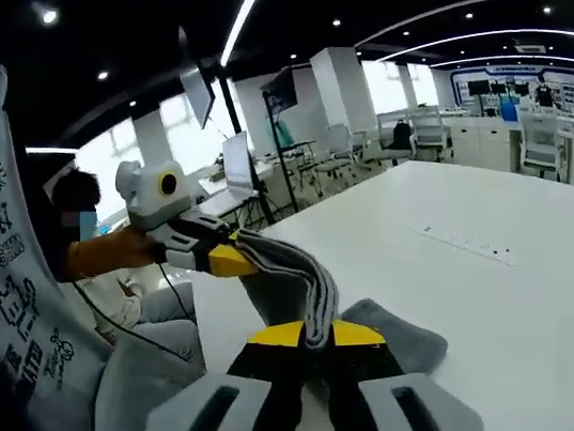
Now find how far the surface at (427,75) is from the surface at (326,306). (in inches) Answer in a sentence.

The direct distance between the surface at (326,306) and the surface at (427,75) works out to 317.9 in.

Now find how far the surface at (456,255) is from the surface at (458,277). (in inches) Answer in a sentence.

The direct distance between the surface at (458,277) and the surface at (456,255) works out to 2.9 in.

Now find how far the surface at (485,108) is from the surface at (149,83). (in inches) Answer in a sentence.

The direct distance between the surface at (149,83) and the surface at (485,108) works out to 294.2 in.

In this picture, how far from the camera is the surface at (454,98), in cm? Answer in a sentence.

From where the picture was taken, the surface at (454,98) is about 523.0 cm away.

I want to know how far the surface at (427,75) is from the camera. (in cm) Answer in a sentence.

The depth of the surface at (427,75) is 514.9 cm.

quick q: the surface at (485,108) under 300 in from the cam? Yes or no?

Yes.

